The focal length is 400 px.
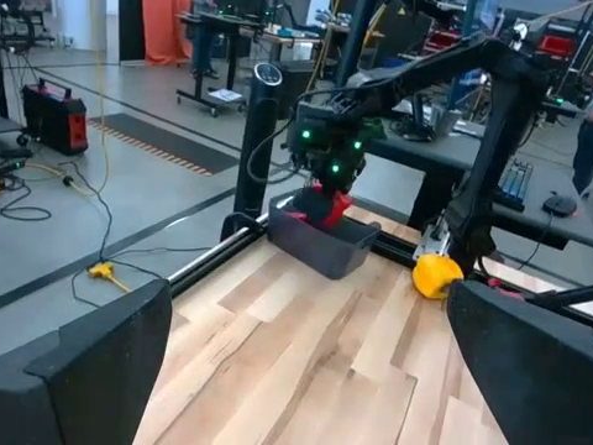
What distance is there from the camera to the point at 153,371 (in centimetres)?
9.2

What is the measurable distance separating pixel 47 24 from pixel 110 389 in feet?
19.029

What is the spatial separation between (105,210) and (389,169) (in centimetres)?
215.9

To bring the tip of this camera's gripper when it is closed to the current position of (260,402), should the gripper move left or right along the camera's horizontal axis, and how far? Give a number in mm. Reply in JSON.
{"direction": "left", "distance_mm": 49}

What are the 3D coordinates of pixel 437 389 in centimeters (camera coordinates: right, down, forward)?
(19.3, 22.9, 55.3)

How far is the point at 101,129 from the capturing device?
3.358 m

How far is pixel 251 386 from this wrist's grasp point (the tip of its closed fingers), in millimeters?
429

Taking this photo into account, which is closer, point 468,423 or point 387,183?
point 468,423

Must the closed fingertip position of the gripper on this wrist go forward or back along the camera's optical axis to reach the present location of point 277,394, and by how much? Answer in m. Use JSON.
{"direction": "forward", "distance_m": 0.381}

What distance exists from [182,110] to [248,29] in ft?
3.503

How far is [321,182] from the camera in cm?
69.9

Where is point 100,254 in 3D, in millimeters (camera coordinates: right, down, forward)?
(-995, 160, 1976)

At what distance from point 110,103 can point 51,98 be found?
1.282 meters

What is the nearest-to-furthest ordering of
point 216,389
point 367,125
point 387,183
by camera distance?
point 216,389 → point 367,125 → point 387,183

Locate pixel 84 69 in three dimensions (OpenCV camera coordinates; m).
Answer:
(-2.466, -1.777, 4.521)

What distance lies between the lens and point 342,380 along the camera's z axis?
53.4 centimetres

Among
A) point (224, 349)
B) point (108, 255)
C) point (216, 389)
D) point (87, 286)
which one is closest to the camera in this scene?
point (216, 389)

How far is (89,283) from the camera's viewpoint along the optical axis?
1783 mm

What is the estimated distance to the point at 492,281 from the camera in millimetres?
786

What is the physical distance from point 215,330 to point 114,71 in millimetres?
5261

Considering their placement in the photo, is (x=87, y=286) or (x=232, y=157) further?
(x=232, y=157)

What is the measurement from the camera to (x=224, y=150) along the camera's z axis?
11.357ft

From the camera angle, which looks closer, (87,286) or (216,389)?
(216,389)

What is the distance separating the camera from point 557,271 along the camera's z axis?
2.615 meters

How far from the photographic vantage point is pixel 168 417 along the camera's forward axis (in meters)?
0.435

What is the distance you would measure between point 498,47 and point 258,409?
22.93 inches

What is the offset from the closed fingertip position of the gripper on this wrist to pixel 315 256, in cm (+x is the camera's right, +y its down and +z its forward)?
(3.0, 4.2, 62.4)
